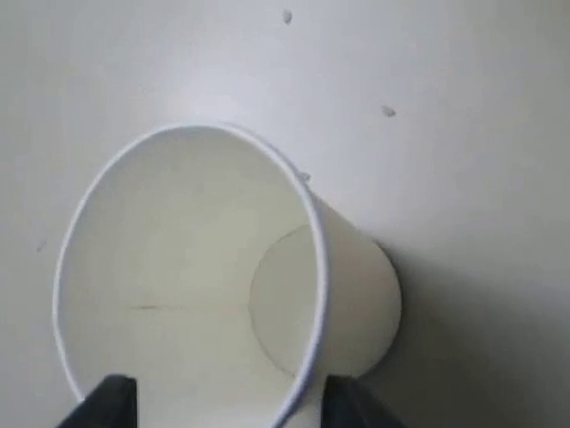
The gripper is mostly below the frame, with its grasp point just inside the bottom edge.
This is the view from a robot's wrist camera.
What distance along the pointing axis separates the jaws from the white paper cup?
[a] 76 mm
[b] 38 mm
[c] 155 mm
[a]
